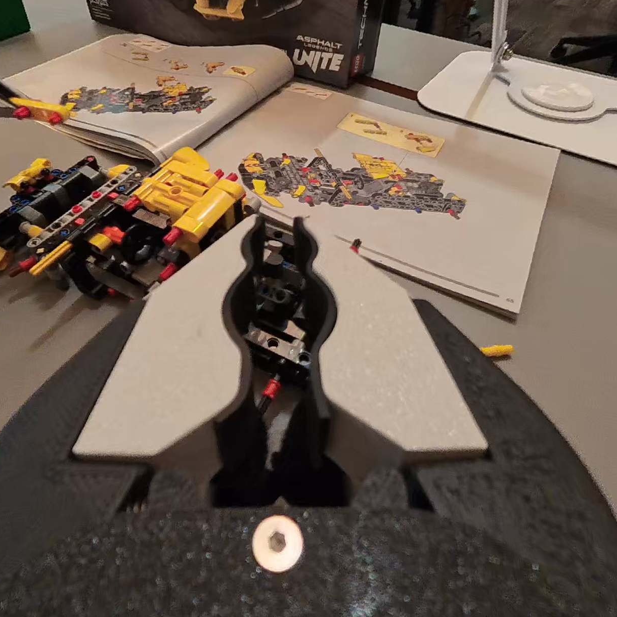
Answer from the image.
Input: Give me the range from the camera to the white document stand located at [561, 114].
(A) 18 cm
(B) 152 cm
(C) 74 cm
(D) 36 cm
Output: D
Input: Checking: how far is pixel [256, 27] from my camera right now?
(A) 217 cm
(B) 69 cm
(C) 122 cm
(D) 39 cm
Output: D
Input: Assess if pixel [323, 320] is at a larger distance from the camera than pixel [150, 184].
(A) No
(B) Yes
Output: A
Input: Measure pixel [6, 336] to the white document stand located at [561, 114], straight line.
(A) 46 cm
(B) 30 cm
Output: A
